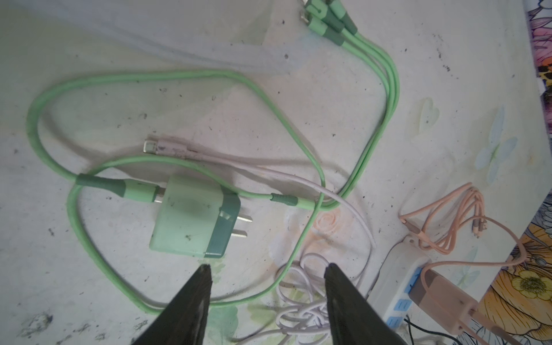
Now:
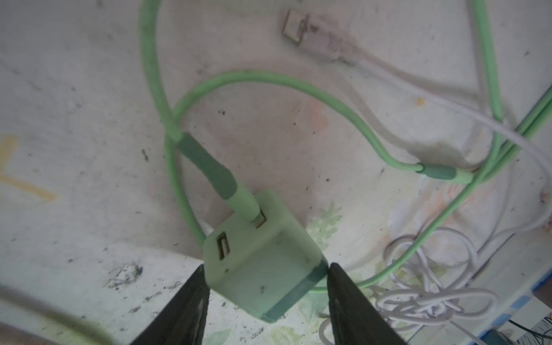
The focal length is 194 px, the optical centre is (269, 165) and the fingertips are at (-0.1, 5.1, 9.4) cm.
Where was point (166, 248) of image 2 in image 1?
[73, 297]
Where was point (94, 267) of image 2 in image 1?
[10, 320]
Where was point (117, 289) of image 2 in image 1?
[30, 337]
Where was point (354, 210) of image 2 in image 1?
[235, 249]
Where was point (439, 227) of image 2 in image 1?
[309, 253]
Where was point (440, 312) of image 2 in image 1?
[323, 322]
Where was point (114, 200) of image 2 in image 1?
[27, 266]
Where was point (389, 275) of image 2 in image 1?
[277, 295]
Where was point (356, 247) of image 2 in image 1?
[247, 276]
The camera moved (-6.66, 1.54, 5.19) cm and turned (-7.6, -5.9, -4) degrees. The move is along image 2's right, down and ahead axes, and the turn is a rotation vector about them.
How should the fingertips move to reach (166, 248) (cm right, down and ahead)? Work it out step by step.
Match in image 1: (73, 297)
Lens distortion: small
With the camera's turn undone = (73, 297) rotated by (7.6, 5.9, 4) degrees = (114, 242)
Parallax in x = 114 - 166 = -52 px
Pixels from centre = 114 - 269 = -155 px
Depth = (focal length * move right - pixels from centre * move ahead) / parallax = (194 * (-6.66) - (-155) * 5.19) / (-52) = (-1292.04 - (-804.45)) / (-52) = -487.59 / (-52) = 9.4 cm
Right of the camera ≈ -4.9 cm
Down from the camera ≈ 3.7 cm
Offset = (right, down, depth) - fingertips = (-4.9, 3.7, 9.4) - (-0.1, 5.1, 9.4) = (-4.8, -1.4, 0.0) cm
If I closed now, would that point be between the fingertips? maybe
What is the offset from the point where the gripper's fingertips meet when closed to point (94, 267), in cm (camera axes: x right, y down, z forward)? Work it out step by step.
Match in image 1: (10, 320)
Lens distortion: small
With the camera's turn undone = (10, 320) rotated by (7.6, 5.9, 4) degrees = (68, 254)
Parallax in x = 68 - 94 = -26 px
Pixels from centre = 68 - 269 = -201 px
Depth = (focal length * move right - pixels from centre * move ahead) / parallax = (194 * (-6.66) - (-201) * 5.19) / (-26) = (-1292.04 - (-1043.19)) / (-26) = -248.85 / (-26) = 9.6 cm
Right of the camera ≈ -8.7 cm
Down from the camera ≈ 4.7 cm
Offset = (right, down, depth) - fingertips = (-8.7, 4.7, 9.6) - (-0.1, 5.1, 9.4) = (-8.6, -0.4, 0.2) cm
If I closed now, would that point be between the fingertips? no
